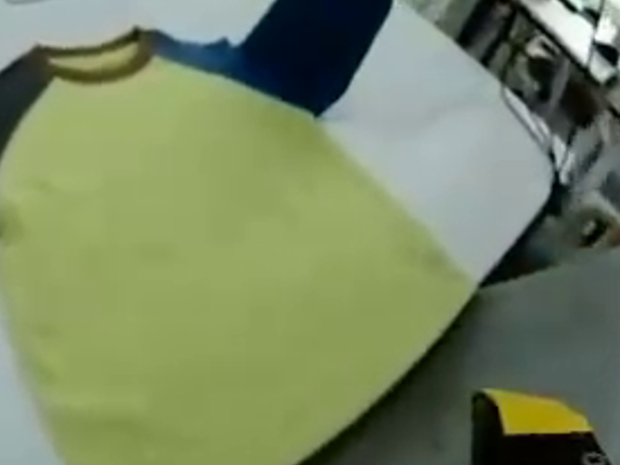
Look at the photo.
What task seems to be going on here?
Handling a garment, perhaps folding it or laying it flat.
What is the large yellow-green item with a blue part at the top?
It is a shirt with sleeves in a different colour from its body.
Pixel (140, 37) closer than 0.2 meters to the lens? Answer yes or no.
no
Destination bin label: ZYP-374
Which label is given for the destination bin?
The destination bin label is ZYP-374.
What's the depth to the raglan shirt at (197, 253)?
0.35 meters
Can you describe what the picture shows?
A two-tone shirt lies spread out on a white surface, with a grey area beside it, a cluttered background and a black and yellow object in the lower right corner.
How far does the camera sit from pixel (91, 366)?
0.27 meters
